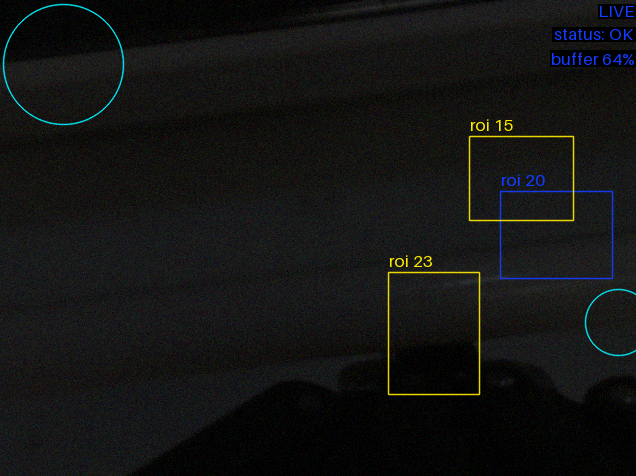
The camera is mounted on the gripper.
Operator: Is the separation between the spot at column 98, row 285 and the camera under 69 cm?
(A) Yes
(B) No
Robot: A
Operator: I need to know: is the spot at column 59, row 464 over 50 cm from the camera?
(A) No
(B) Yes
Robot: A
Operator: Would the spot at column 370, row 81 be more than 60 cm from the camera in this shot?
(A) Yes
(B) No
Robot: B
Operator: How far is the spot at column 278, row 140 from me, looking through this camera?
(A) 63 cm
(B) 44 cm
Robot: B
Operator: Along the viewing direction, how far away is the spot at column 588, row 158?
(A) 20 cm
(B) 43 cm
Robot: B
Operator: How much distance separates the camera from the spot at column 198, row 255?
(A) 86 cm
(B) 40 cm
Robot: B
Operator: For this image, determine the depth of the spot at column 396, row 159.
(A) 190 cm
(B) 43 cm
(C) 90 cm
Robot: B
